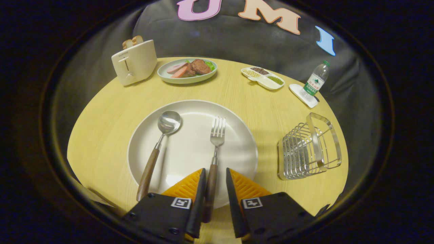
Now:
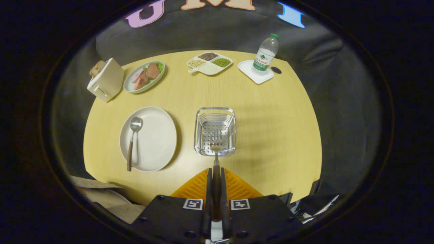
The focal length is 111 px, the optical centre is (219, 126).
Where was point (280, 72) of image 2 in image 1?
[319, 101]
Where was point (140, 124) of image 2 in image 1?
[178, 125]
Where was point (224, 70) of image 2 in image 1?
[280, 88]
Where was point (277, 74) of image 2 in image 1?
[318, 101]
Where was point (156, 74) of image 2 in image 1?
[207, 70]
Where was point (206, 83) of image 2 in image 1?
[266, 96]
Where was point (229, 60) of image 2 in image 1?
[281, 80]
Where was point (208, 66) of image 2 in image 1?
[264, 79]
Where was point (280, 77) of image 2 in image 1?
[320, 105]
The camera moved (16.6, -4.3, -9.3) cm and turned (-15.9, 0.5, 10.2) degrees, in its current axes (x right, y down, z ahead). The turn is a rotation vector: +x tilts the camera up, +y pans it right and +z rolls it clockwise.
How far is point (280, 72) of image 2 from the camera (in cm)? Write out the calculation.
Same point in image 1: (319, 101)
Lens distortion: too large to triangulate
Depth by eye ≈ 39.8 cm
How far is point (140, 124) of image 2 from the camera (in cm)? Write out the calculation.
Same point in image 1: (178, 125)
Lens distortion: too large to triangulate
Depth by eye ≈ 29.9 cm
